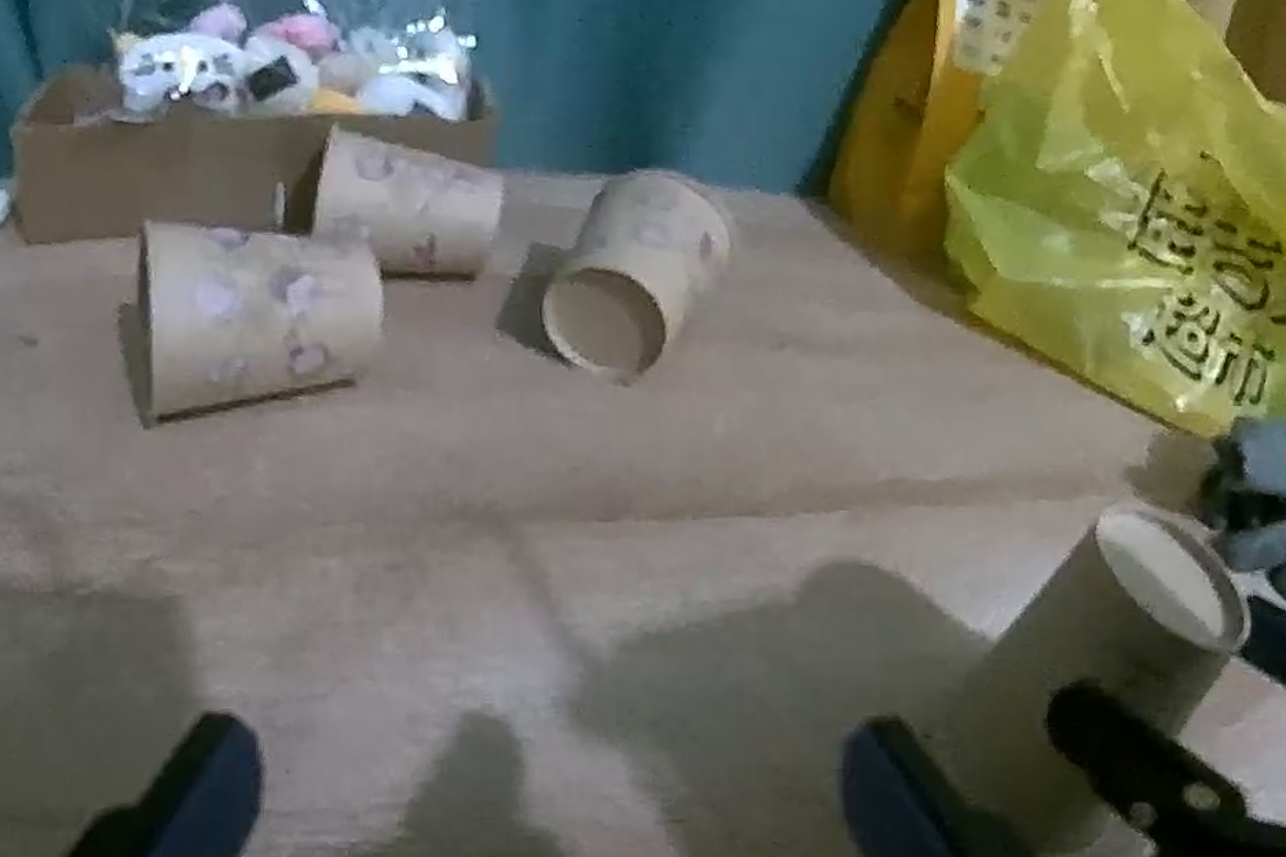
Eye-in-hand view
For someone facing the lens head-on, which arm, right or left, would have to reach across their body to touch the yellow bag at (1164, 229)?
right

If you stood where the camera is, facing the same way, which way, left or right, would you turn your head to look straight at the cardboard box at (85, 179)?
left

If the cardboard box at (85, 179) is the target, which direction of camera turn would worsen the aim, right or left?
right

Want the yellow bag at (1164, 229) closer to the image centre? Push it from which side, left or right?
right

